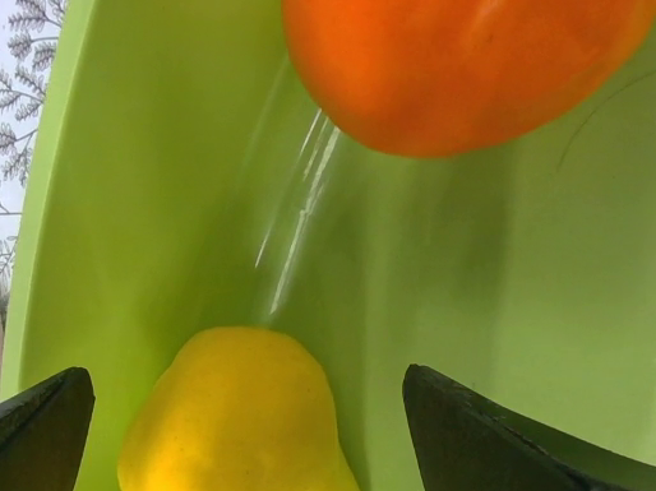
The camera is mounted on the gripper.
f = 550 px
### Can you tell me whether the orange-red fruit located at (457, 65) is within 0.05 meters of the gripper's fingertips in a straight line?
no

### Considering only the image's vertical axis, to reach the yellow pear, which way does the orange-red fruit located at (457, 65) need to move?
down

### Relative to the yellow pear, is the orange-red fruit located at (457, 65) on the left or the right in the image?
right

